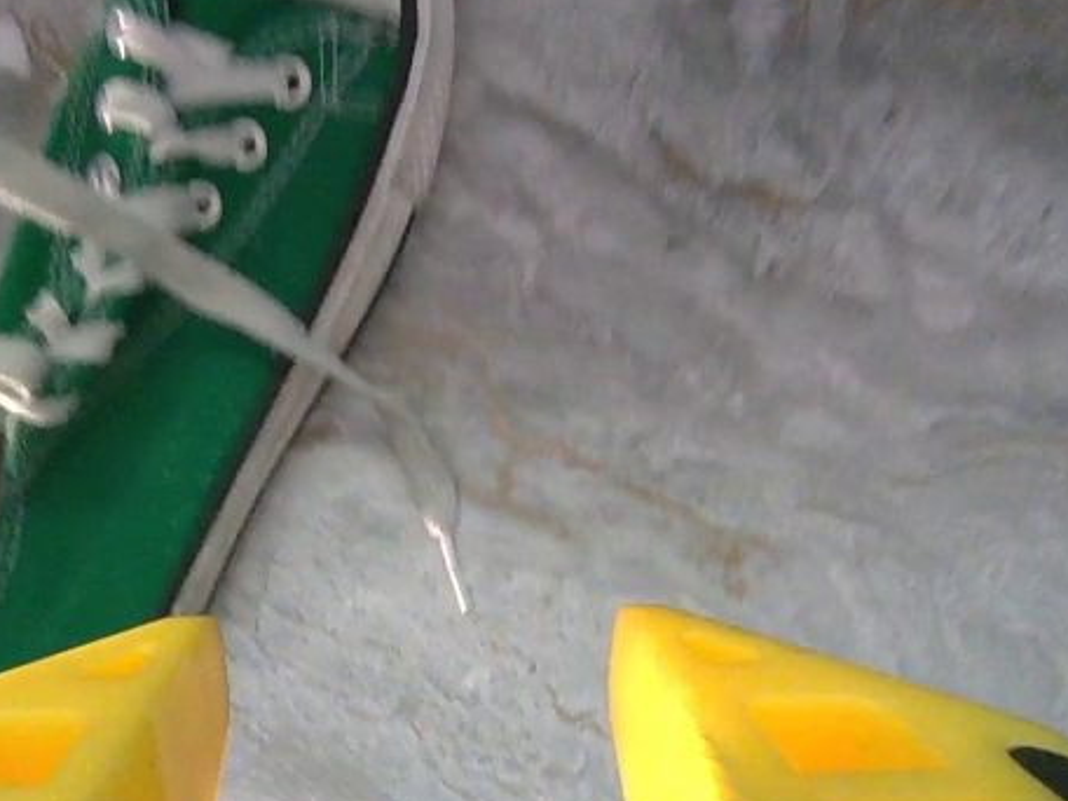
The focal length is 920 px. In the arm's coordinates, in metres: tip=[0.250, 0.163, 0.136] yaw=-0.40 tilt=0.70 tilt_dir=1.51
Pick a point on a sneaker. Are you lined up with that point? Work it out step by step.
Sneaker: pixel (214, 202)
Going straight down, the gripper lands at: (560, 574)
Offset right in the image ≈ -0.069 m
Offset up in the image ≈ 0.083 m
Image right, in the arm's axes = (cos(yaw), sin(yaw)) = (cos(-0.40), sin(-0.40)) = (0.921, -0.389)
Image up, in the arm's axes = (-sin(yaw), cos(yaw)) = (0.389, 0.921)
Move = offset right × image right + offset up × image up = -0.069 × (0.921, -0.389) + 0.083 × (0.389, 0.921) = (-0.031, 0.103) m
Target = tip + move = (0.250, 0.163) + (-0.031, 0.103) = (0.219, 0.266) m
Length of the move = √((-0.031)² + 0.103²) = 0.108 m
Lined up (within 0.02 m)? 0.108 ≥ 0.02, so no
